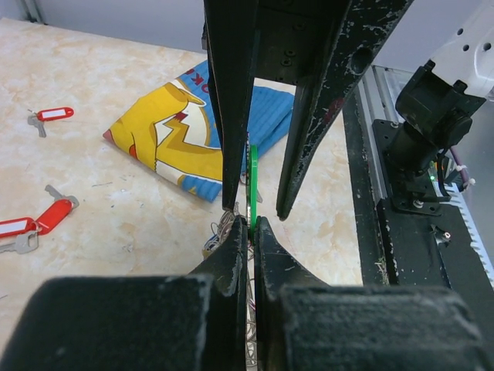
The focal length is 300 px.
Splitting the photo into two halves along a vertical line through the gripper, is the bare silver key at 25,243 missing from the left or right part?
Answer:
right
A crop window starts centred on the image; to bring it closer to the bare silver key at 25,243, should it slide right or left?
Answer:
left
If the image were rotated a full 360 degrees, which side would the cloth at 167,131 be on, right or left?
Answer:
left
